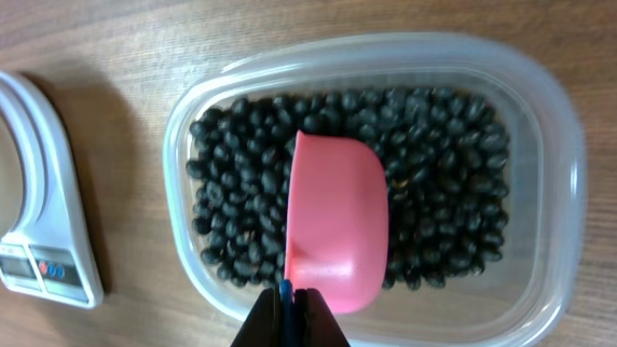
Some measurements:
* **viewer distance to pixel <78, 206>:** 292mm.
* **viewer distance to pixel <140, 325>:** 309mm.
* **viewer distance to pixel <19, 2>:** 286mm.
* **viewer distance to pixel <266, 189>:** 154mm.
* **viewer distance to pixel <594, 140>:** 161mm.
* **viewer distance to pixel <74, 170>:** 295mm.
